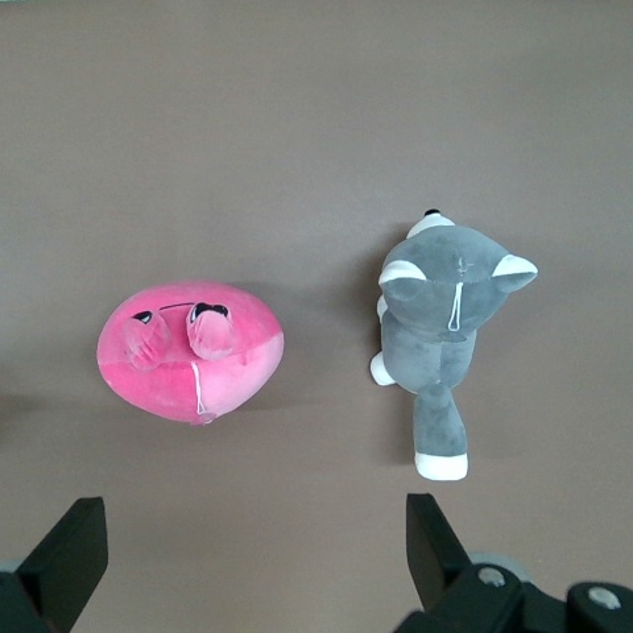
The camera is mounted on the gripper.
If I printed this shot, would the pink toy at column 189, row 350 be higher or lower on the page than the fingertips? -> higher
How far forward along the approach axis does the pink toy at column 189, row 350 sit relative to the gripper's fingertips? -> 29.6 centimeters
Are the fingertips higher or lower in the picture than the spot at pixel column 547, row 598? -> higher
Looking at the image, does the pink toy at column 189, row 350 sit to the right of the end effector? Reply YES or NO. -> NO
